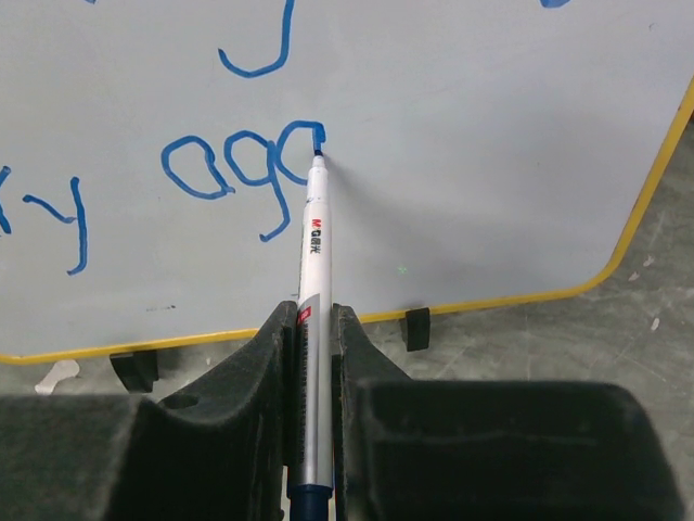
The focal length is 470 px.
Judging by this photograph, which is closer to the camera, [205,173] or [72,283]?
[205,173]

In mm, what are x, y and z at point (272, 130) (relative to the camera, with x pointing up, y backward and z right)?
(50, -181, -29)

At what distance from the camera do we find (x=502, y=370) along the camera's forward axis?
287 mm

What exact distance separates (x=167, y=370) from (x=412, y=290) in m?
0.154

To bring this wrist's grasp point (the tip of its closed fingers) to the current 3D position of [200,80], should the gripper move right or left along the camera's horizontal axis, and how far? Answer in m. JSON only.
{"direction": "left", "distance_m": 0.043}

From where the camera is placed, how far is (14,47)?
150mm

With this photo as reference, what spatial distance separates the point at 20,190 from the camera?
184 millimetres

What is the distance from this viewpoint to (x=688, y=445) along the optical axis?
285 millimetres

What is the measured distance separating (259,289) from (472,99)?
13.2 cm

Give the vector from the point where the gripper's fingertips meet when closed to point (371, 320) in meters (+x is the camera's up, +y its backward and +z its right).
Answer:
(-0.015, -0.113, 0.022)

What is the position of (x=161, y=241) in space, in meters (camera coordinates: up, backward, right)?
(0.008, -0.209, -0.084)

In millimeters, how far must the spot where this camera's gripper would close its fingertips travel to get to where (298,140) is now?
75

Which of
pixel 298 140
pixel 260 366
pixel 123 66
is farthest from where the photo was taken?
pixel 298 140

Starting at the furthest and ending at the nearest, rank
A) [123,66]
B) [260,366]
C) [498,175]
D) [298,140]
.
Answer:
[498,175] > [298,140] > [123,66] > [260,366]

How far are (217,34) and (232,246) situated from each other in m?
0.093

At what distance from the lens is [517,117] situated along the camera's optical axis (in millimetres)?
190

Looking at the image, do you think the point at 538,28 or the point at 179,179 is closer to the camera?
the point at 538,28

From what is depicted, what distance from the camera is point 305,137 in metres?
0.184

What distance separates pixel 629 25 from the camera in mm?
170

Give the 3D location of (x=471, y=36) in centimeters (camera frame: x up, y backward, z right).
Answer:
(7.9, -16.5, 4.4)

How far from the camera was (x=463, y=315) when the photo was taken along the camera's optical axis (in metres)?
0.291

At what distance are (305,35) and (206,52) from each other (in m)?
0.034

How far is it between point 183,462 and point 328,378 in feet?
0.224

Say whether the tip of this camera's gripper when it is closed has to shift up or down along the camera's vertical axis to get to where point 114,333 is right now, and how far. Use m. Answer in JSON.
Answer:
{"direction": "down", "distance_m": 0.021}

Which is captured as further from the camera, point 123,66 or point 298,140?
point 298,140

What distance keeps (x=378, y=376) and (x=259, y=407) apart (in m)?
0.024

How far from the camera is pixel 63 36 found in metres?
0.150
